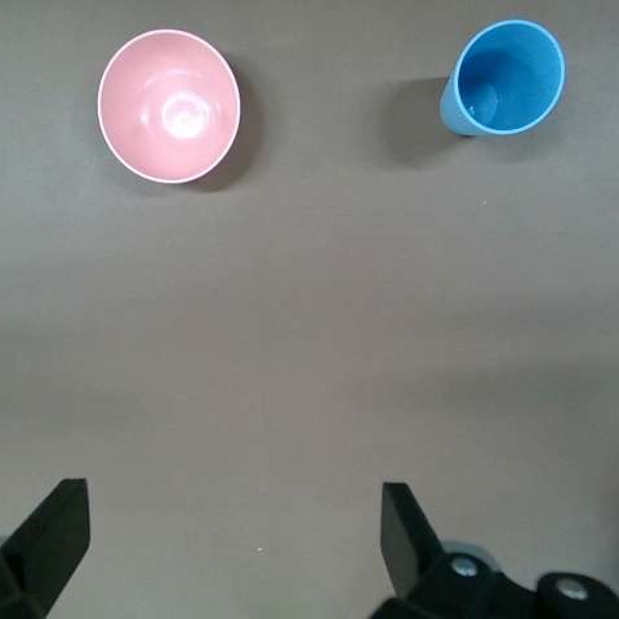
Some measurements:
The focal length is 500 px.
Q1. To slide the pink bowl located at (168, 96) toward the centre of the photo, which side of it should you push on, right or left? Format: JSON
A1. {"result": "left"}

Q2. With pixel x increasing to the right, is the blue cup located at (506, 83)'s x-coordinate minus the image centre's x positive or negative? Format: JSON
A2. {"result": "positive"}

